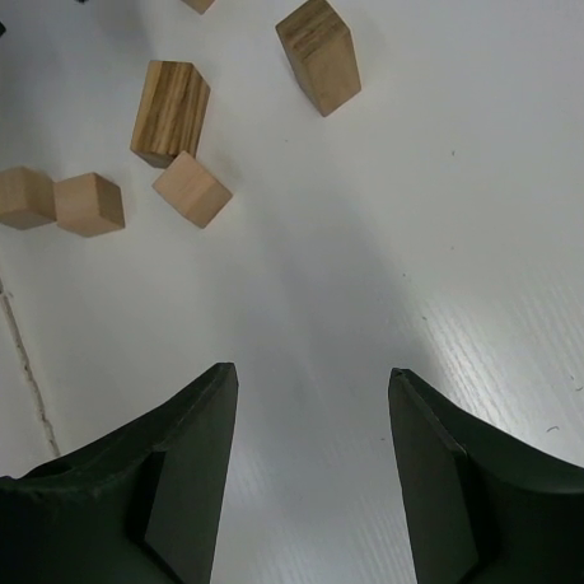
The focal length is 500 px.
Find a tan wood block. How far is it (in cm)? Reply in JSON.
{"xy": [190, 190], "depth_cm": 29.3}
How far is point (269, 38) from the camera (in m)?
0.327
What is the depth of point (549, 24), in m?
0.295
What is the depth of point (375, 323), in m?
0.295
